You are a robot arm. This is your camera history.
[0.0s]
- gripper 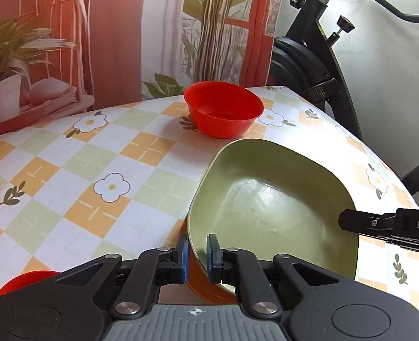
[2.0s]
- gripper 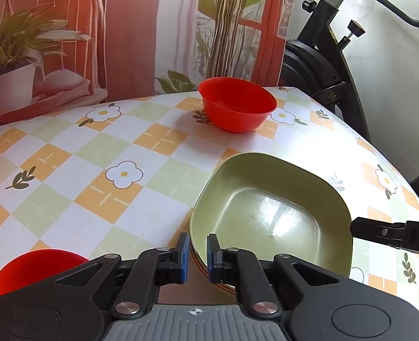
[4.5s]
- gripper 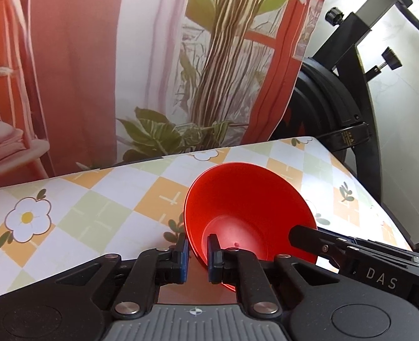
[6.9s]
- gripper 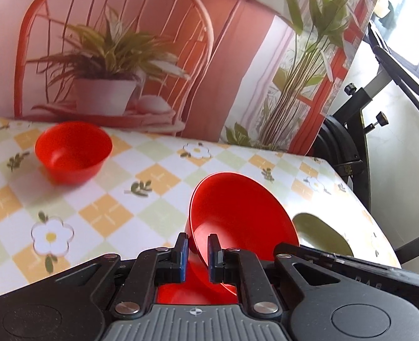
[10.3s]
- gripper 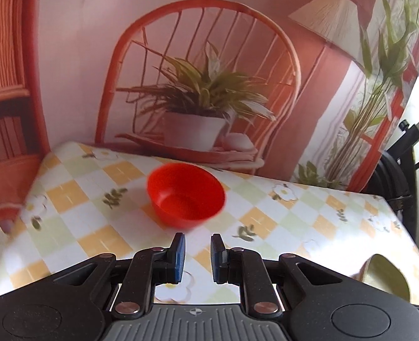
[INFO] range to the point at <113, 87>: 15.2 in
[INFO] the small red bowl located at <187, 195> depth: 15.1 in
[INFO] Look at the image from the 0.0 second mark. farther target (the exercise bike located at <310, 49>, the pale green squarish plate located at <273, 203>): The exercise bike
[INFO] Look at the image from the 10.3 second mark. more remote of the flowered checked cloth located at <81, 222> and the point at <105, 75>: The point at <105, 75>
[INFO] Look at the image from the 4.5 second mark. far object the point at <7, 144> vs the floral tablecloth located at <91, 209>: The point at <7, 144>
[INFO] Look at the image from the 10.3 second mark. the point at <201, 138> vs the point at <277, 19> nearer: The point at <277, 19>
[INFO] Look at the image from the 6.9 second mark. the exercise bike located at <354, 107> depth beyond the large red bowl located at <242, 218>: 21.5 in
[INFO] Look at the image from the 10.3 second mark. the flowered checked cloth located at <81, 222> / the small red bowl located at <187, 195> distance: 6.8 in
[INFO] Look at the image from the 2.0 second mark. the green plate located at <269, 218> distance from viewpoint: 8.4 in
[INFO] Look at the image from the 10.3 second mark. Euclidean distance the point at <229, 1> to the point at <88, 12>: 8.9 in
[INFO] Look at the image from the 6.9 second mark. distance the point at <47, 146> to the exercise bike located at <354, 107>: 37.6 in
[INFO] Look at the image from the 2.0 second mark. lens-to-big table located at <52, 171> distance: 9.4 in
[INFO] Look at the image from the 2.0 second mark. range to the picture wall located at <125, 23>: 15.0 in
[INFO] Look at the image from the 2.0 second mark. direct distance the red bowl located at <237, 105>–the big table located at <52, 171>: 11.7 in
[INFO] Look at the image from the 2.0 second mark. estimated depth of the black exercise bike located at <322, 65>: 24.7 in
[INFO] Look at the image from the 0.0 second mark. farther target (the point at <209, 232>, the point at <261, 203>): The point at <261, 203>
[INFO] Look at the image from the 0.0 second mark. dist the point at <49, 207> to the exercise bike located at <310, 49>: 30.7 in
